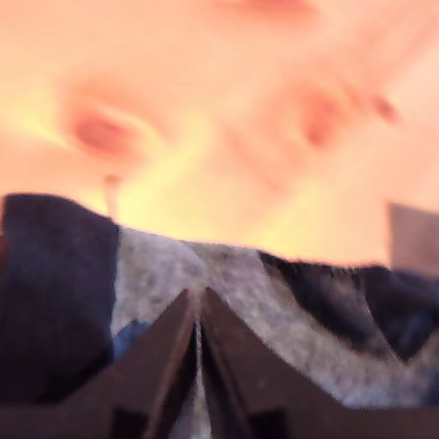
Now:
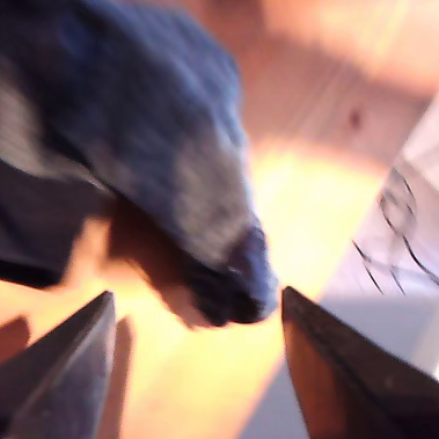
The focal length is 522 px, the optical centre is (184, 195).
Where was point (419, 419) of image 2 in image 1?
on the gripper
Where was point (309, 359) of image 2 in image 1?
on the gripper
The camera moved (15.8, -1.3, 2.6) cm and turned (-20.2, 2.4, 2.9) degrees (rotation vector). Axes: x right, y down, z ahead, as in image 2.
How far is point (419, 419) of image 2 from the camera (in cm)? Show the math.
Same point in image 1: it moves with the camera, so can't triangulate
Estimated depth ≈ 7.0 cm
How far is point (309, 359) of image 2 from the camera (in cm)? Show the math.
Same point in image 1: it moves with the camera, so can't triangulate
Estimated depth ≈ 10.8 cm
